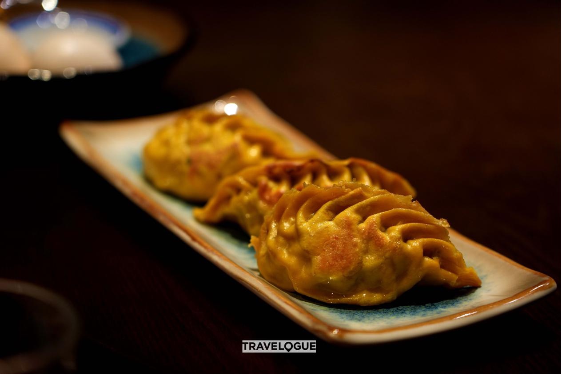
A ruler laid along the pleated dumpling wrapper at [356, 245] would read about 9.0 cm.
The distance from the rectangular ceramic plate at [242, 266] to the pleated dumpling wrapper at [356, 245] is 6.3 cm.
